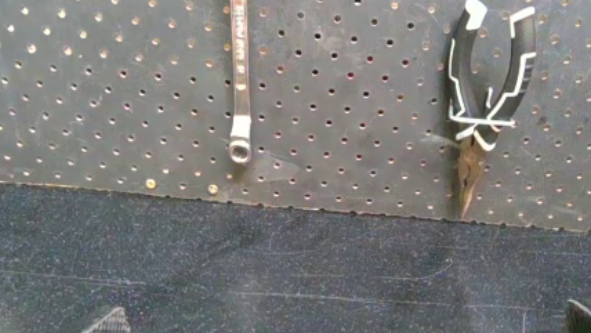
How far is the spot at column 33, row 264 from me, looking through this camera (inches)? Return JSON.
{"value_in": 12.6}
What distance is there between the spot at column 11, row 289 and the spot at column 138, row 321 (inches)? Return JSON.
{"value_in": 3.5}
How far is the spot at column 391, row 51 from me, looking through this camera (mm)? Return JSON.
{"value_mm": 317}
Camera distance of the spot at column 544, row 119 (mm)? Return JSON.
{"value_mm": 326}
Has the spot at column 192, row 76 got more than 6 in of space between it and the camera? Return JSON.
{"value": true}
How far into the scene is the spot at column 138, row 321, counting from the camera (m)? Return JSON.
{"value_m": 0.281}
